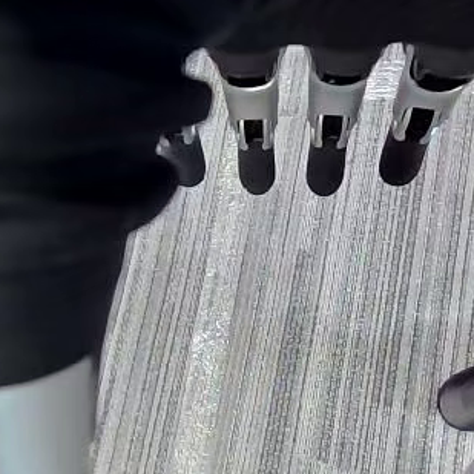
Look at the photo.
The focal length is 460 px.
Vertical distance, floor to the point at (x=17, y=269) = 21 in
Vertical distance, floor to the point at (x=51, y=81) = 22 in
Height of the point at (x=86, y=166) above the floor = 21 in
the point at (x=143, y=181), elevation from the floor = 21 in
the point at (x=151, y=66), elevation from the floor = 21 in
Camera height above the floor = 23 in
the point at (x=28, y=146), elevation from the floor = 22 in
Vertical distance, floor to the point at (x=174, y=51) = 21 in
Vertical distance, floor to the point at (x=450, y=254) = 0 in
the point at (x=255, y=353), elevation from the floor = 0 in
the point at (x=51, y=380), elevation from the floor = 21 in
